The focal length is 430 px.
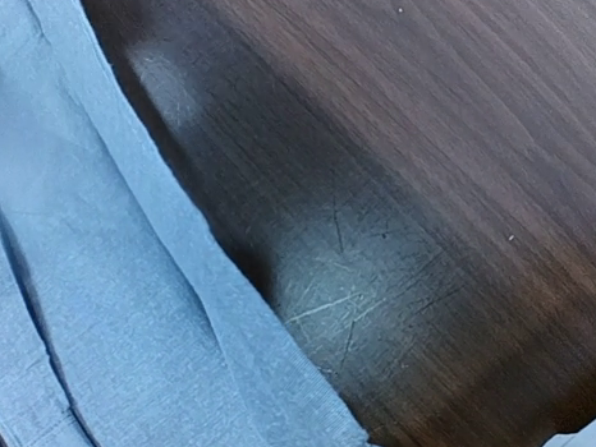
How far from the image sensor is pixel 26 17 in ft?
0.73

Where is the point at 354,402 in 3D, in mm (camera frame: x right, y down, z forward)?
(27, 87, 197)

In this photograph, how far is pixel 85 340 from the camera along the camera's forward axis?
0.19 meters

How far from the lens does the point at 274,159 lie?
0.22 metres

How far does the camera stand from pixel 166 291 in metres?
0.20

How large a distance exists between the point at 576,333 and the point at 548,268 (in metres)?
0.04

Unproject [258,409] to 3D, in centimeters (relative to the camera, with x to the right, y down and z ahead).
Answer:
(-1.9, 8.5, 18.8)

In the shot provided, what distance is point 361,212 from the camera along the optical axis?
0.21 m

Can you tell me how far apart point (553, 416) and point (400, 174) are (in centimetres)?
16.3

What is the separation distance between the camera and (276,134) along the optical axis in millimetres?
218

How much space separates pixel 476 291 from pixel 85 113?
22.8 centimetres

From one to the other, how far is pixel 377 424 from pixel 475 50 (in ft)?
0.72

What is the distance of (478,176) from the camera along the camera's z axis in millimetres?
218

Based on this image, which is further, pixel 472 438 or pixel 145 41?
pixel 145 41

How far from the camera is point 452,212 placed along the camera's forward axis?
21.4 centimetres

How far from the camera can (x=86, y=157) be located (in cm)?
20.6

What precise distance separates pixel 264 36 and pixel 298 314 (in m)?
0.15

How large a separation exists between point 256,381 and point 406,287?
3.34 inches

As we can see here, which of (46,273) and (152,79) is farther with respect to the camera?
(152,79)

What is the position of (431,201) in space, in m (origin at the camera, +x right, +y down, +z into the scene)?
(0.068, -0.012, 0.215)

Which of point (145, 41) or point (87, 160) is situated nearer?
point (87, 160)
